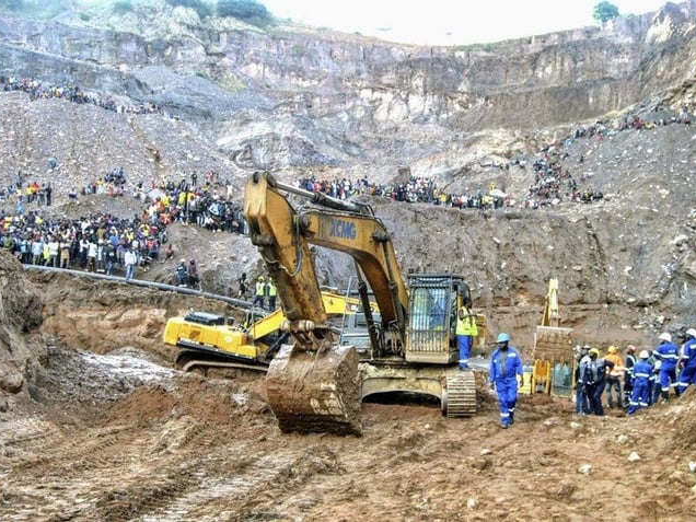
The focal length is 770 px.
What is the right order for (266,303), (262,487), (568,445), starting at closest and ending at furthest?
(262,487)
(568,445)
(266,303)

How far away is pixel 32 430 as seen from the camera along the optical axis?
9.64 metres

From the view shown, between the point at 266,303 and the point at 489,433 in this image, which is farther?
the point at 266,303

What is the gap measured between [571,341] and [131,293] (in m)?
13.2

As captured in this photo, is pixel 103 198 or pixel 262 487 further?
pixel 103 198

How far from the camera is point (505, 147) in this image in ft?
172

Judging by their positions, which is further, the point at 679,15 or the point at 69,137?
the point at 679,15

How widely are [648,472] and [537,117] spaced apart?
59098 mm

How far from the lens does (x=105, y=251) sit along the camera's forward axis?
2466 cm

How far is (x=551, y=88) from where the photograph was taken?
64044 millimetres

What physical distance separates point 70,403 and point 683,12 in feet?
239

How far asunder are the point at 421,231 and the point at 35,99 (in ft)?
93.5

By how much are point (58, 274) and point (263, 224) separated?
53.9 feet

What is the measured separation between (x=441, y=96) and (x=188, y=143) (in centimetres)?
3273

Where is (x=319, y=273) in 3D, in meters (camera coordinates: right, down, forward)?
(-0.97, 0.40, 25.87)

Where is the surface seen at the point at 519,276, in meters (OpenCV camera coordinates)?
(6.52, 0.58, 29.15)

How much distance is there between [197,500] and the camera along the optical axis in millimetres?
6450

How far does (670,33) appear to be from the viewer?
229ft

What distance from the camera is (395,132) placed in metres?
70.8

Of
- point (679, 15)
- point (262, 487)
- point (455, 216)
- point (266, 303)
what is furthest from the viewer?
point (679, 15)

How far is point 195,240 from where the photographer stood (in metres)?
27.4

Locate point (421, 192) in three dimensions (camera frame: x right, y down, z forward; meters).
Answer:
(3.42, -3.19, 35.52)

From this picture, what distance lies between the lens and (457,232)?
30419mm
